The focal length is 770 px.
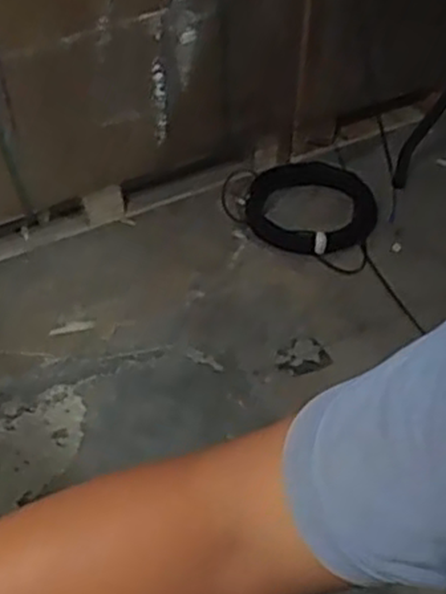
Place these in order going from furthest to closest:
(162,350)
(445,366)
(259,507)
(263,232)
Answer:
1. (263,232)
2. (162,350)
3. (259,507)
4. (445,366)

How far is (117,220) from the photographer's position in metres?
1.867

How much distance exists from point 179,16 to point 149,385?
74.3cm

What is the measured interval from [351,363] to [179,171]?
67.2 centimetres

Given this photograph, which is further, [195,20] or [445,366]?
[195,20]

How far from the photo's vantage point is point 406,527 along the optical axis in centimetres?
30.3

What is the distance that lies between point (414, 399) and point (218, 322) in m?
1.283

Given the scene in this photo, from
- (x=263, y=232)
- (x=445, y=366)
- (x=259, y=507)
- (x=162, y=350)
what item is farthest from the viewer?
(x=263, y=232)

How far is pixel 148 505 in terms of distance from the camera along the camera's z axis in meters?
0.365

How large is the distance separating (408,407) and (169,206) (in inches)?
64.39

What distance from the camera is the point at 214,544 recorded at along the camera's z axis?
1.172 ft

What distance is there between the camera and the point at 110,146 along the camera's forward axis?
1764mm

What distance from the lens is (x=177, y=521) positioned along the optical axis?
0.361m

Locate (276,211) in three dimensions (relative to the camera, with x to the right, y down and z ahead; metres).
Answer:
(0.121, -0.192, 1.807)

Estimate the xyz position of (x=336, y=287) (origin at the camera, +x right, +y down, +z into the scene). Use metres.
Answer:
(0.236, -0.018, 1.638)

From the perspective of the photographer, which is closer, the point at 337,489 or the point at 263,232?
the point at 337,489

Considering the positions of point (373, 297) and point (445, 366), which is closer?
point (445, 366)

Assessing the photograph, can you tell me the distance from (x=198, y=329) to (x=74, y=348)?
0.842 ft

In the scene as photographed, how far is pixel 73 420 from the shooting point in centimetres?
141.5

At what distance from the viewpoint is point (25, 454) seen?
4.513 feet

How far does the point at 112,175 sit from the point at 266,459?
4.975 feet

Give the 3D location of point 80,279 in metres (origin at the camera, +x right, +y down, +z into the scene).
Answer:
(-0.314, -0.039, 1.690)

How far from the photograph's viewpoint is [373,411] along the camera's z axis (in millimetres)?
324
